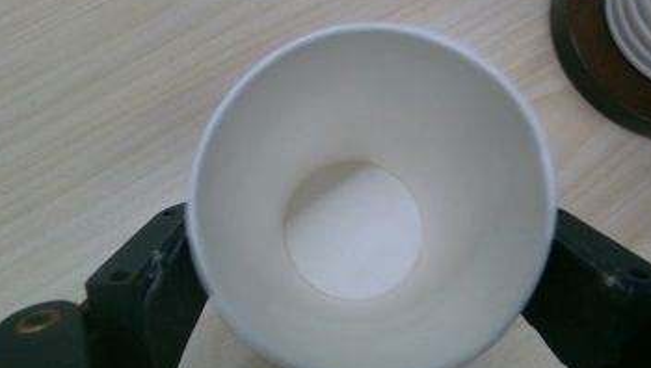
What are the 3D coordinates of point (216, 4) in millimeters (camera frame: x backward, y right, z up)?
(-177, -48, 78)

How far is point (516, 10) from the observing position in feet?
0.60

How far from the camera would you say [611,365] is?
66 mm

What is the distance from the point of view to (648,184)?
168mm

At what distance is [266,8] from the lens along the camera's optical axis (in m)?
0.18

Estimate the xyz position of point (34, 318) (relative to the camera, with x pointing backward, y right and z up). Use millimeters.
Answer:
(-61, -45, -21)

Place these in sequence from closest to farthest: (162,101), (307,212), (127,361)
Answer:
(127,361), (307,212), (162,101)

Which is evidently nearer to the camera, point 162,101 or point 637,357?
point 637,357

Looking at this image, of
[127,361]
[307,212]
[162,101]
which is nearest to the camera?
[127,361]

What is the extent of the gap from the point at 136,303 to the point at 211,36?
14.0 centimetres

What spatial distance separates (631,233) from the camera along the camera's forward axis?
0.535 ft

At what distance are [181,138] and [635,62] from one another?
0.18m

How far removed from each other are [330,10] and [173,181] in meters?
0.10

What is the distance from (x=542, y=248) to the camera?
7.9 cm

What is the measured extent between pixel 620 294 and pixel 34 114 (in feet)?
0.65

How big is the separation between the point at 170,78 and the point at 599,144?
0.18 metres

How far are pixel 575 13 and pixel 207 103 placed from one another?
158 mm

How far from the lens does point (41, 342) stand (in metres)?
0.06

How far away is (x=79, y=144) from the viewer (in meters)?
0.16

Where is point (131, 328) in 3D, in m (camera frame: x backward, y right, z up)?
(-0.063, -0.031, -0.023)

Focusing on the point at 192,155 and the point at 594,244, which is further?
the point at 192,155

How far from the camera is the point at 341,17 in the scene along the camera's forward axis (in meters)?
0.18

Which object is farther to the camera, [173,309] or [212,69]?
[212,69]
